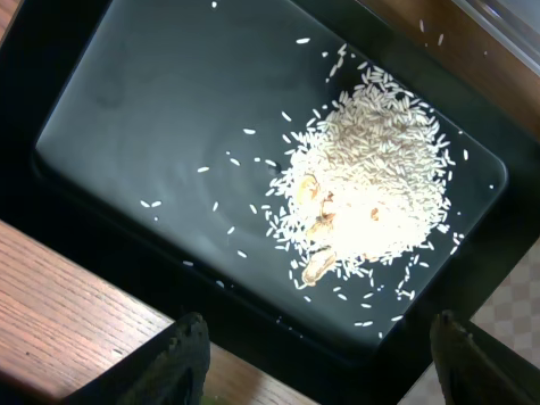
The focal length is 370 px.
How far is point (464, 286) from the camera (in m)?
0.223
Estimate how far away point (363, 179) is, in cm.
21.5
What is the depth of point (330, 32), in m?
0.204
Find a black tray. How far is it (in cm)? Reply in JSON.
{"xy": [33, 187], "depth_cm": 21.4}
